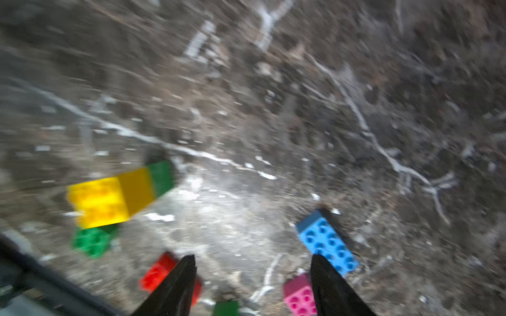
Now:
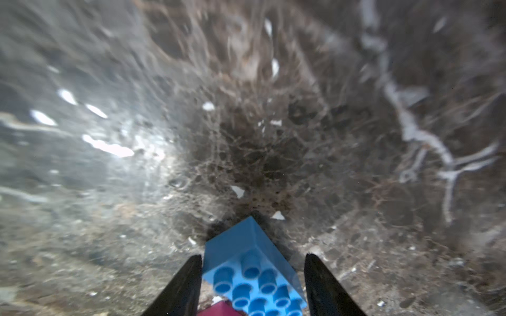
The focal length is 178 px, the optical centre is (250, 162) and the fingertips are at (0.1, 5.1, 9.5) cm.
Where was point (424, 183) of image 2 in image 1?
[417, 194]
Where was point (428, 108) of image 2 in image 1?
[402, 156]
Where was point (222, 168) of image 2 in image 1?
[309, 184]
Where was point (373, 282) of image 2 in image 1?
[408, 272]
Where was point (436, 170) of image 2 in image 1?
[421, 187]
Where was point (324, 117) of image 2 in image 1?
[352, 162]
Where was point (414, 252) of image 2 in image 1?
[432, 247]
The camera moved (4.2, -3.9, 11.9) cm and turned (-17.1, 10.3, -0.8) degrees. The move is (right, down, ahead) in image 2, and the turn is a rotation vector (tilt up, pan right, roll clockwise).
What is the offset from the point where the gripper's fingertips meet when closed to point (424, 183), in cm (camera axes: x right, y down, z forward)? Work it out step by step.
In image 1: (417, 194)
Lens distortion: small
With the camera's turn undone = (417, 194) rotated by (17.1, -10.3, 0.8) degrees = (364, 141)
Disparity in x = 364 - 424 = -60 px
Pixels from centre = 364 - 250 = 114 px
Depth = (focal length × move right - pixels from centre × move ahead) / disparity = (178 × 4.2 - 114 × 11.9) / (-60) = (747.6 - 1356.6) / (-60) = -609 / (-60) = 10.2 cm
Right of the camera = (x - centre x) × depth / focal length = (424 - 250) × 10.2 / 178 = 10.0 cm
Down from the camera = (y - centre y) × depth / focal length = (183 - 162) × 10.2 / 178 = 1.2 cm
From the fingertips = (right, down, depth) - fingertips = (10.0, 1.2, 10.2) - (0.1, 5.1, 9.5) = (9.9, -3.9, 0.7) cm
If I closed now, would that point be between the fingertips? no
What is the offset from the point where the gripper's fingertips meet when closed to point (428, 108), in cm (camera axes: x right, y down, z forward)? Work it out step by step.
In image 1: (402, 156)
Lens distortion: small
With the camera's turn undone = (402, 156) rotated by (17.1, -10.3, 0.8) degrees = (360, 107)
Disparity in x = 360 - 428 = -68 px
Pixels from centre = 360 - 250 = 110 px
Depth = (focal length × move right - pixels from centre × move ahead) / disparity = (178 × 4.2 - 110 × 11.9) / (-68) = (747.6 - 1309) / (-68) = -561.4 / (-68) = 8.3 cm
Right of the camera ≈ 8.3 cm
Down from the camera ≈ -2.3 cm
From the fingertips = (right, down, depth) - fingertips = (8.3, -2.3, 8.3) - (0.1, 5.1, 9.5) = (8.2, -7.4, -1.2) cm
If I closed now, would that point be between the fingertips? no
